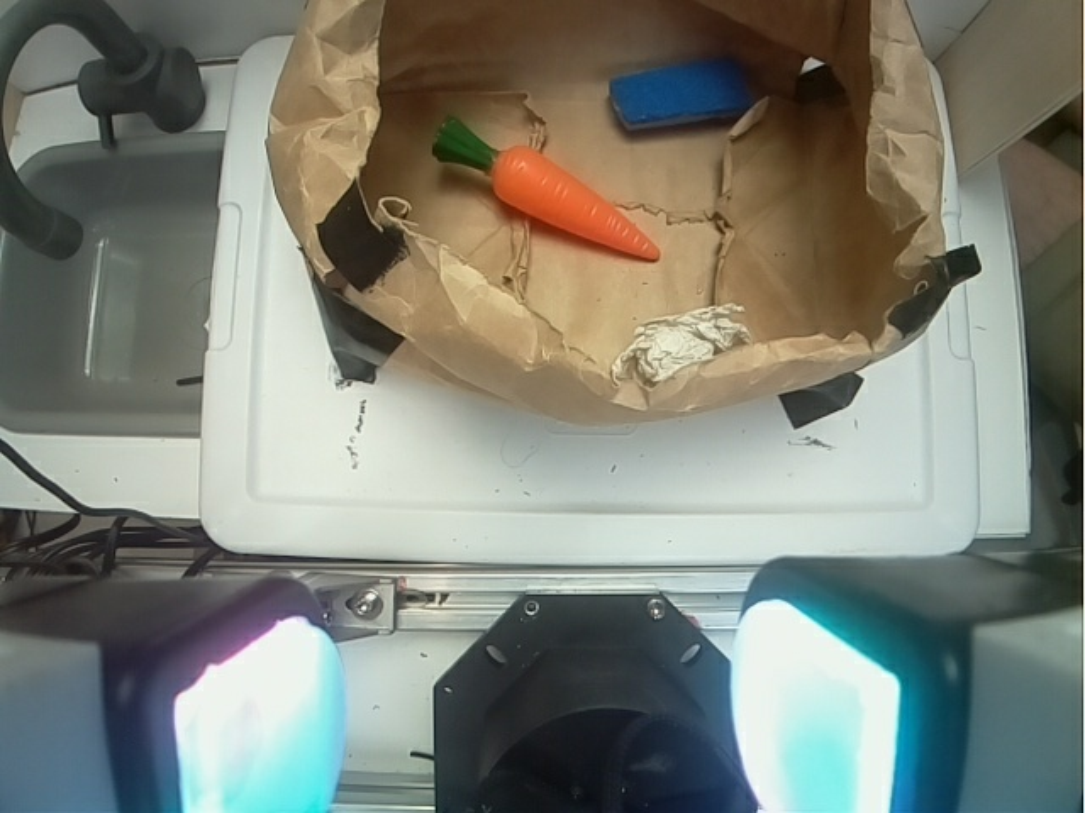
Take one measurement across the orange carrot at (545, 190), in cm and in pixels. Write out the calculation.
Actual size ≈ 12.5 cm
Edges: (438, 132), (658, 252)
Apparent size = √((658 - 438)² + (252 - 132)²) = 251 px
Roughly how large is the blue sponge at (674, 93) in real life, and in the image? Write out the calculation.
Actual size ≈ 7.0 cm
Edges: (613, 101), (744, 86)
Apparent size = √((744 - 613)² + (101 - 86)²) = 132 px
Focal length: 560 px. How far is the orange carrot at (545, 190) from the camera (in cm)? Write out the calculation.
Depth = focal length · actual size / apparent size = 560 · 12.5 / 251 = 27.9 cm
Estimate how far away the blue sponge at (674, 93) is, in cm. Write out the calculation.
Depth = focal length · actual size / apparent size = 560 · 7.0 / 132 = 29.7 cm
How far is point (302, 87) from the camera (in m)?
0.20
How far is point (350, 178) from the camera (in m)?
0.18
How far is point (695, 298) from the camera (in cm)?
29.3
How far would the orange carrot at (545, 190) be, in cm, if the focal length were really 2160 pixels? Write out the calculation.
Depth = focal length · actual size / apparent size = 2160 · 12.5 / 251 = 107.6 cm
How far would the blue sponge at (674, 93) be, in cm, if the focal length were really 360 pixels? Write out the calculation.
Depth = focal length · actual size / apparent size = 360 · 7.0 / 132 = 19.1 cm
